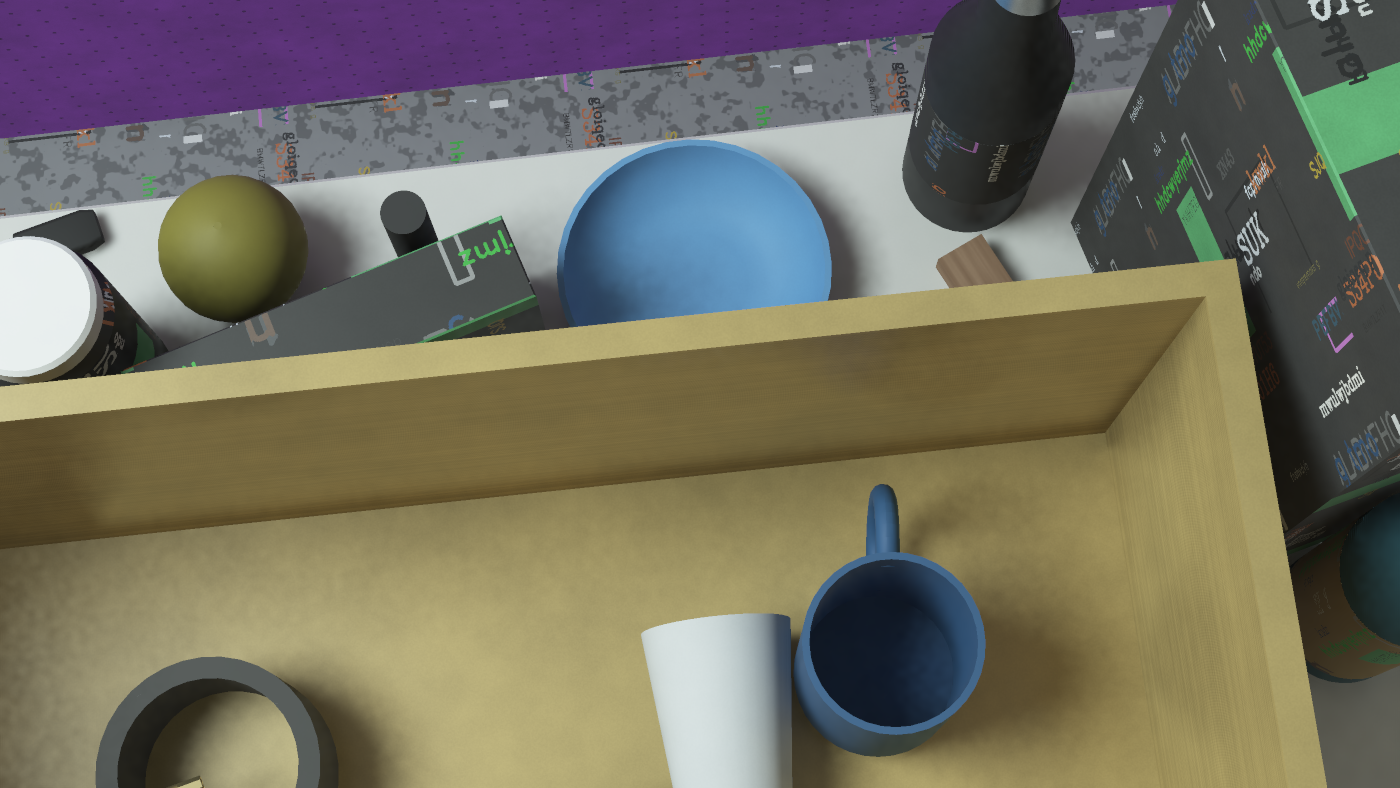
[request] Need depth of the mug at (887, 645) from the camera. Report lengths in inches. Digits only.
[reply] 39.2
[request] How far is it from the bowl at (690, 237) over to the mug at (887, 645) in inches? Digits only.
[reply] 8.3
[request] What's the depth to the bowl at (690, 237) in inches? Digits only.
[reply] 41.2
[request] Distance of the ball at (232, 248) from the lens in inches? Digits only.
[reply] 38.7
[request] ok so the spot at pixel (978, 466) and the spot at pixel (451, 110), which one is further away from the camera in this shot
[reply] spot at pixel (451, 110)
